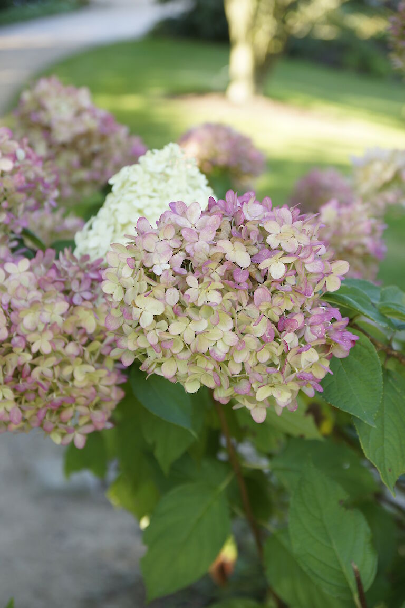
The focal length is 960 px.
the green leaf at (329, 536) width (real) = 5cm
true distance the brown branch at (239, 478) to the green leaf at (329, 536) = 12cm
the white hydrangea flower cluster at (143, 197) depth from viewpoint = 69cm
